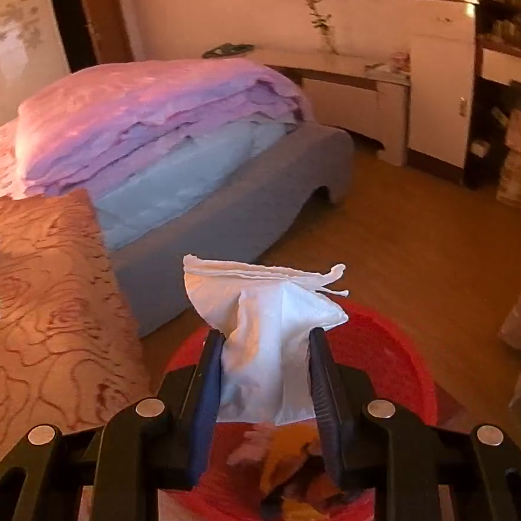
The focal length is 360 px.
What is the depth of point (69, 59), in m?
2.941
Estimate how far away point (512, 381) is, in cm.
69.8
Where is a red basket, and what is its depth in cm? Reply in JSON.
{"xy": [369, 342], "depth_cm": 28.7}
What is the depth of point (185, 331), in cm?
101.0
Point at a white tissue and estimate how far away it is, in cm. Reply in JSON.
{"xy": [264, 311], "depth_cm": 11.8}
